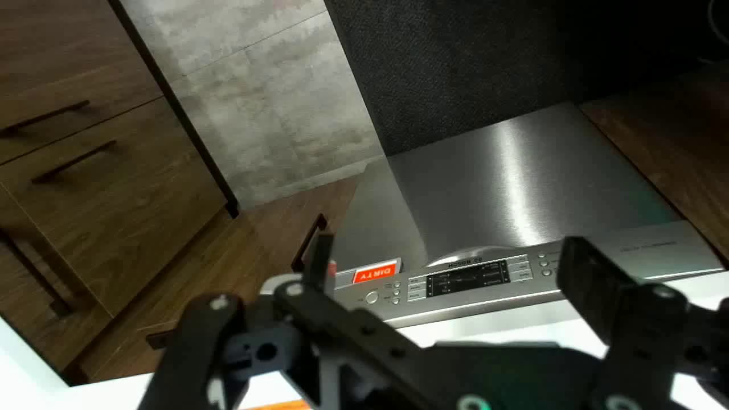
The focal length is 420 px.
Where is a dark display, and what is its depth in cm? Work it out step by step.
Location: (484, 275)
Endpoints: (426, 286), (507, 270)
Size in the image = sqrt((507 - 426)**2 + (286 - 270)**2) = 83 px
Physical size ~ 11.8 cm
Depth = focal length * physical size / size in the image = 420 * 11.8 / 83 = 59.7 cm
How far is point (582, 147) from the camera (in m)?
0.848
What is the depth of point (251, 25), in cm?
127.5
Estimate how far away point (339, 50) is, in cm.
126.0
